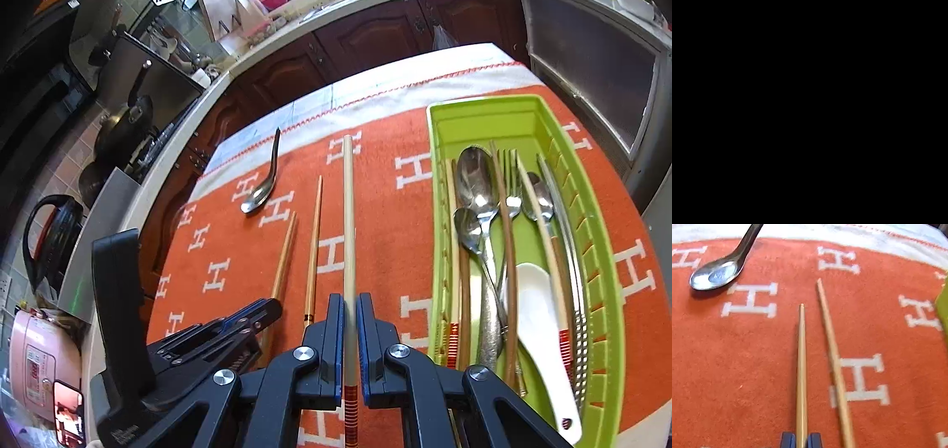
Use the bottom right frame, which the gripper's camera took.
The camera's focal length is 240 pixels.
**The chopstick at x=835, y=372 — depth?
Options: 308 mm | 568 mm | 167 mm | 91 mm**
167 mm

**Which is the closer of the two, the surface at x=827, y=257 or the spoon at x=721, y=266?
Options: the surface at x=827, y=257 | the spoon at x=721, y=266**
the spoon at x=721, y=266

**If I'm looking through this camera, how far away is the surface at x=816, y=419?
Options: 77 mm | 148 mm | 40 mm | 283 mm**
148 mm

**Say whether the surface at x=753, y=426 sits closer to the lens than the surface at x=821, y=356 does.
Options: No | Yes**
Yes

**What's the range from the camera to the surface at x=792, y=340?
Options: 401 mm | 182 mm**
182 mm

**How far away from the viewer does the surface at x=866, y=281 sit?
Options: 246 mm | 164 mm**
246 mm

